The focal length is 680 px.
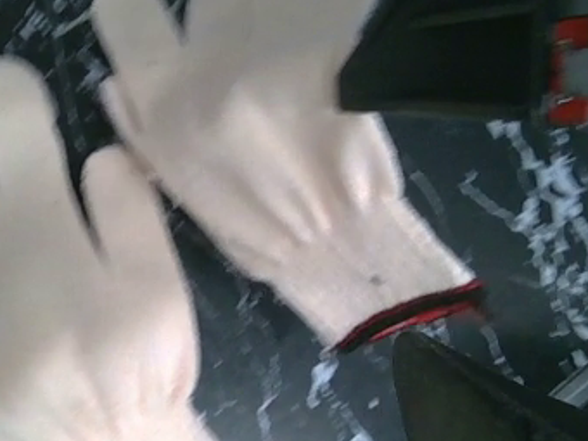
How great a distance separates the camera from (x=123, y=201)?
281 millimetres

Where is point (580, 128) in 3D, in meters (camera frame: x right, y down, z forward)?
(0.169, -0.054, 0.438)

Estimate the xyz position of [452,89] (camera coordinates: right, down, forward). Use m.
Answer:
(0.039, -0.033, 0.183)

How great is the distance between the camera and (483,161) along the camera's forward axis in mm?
394

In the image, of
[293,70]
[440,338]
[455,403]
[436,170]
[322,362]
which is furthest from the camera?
[436,170]

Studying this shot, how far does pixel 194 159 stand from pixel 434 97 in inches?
4.26

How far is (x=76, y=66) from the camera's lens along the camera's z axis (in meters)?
0.290

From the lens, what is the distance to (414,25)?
7.48 inches

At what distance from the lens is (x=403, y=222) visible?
245 millimetres

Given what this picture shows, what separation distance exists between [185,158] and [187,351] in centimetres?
8.0

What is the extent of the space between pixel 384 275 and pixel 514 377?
0.163m

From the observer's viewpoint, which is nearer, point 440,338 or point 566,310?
point 440,338

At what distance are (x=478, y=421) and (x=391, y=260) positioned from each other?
13.5 cm

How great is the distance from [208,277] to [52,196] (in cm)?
7.6

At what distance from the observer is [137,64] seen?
300 mm

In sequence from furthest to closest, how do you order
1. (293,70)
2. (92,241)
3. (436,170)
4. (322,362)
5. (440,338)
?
1. (436,170)
2. (440,338)
3. (322,362)
4. (92,241)
5. (293,70)

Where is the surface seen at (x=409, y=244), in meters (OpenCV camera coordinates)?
(0.039, 0.009, 0.245)

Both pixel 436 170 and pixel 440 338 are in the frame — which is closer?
pixel 440 338

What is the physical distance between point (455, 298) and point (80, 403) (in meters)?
0.146

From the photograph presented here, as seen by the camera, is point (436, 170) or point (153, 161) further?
point (436, 170)

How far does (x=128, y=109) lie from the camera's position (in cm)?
29.3

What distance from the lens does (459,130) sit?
0.390 metres

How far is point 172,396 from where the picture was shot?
271 mm
